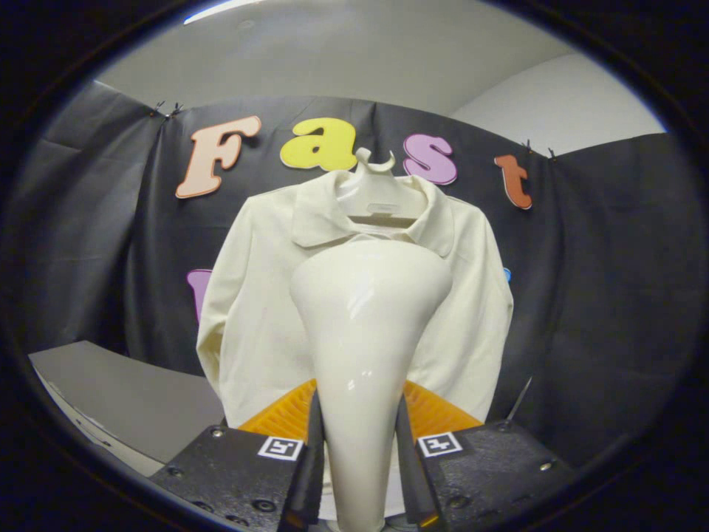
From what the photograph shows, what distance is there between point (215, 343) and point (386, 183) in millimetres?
349

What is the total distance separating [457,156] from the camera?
0.745 metres

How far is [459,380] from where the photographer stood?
27.9 centimetres

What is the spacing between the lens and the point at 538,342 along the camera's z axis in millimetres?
666

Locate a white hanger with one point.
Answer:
(374, 193)

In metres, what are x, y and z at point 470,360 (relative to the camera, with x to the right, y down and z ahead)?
(0.161, 0.150, 0.285)

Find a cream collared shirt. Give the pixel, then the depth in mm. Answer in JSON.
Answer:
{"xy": [252, 309], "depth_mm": 266}

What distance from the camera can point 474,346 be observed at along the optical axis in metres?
0.289

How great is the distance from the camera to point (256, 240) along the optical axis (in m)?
0.291

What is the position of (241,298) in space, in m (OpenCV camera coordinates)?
(-0.136, 0.044, 0.268)

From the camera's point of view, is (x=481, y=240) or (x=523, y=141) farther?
(x=523, y=141)

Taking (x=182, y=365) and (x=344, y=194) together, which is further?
(x=182, y=365)

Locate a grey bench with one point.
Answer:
(126,399)

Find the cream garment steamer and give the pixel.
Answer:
(367, 326)

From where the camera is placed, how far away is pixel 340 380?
0.098 m

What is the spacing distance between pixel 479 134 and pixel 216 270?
1.118 m

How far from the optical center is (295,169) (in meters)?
0.640

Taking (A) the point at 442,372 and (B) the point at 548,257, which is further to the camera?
(B) the point at 548,257

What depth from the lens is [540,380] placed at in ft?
2.062

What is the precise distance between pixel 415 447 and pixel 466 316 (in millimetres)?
263

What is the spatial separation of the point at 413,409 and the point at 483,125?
219.3 cm
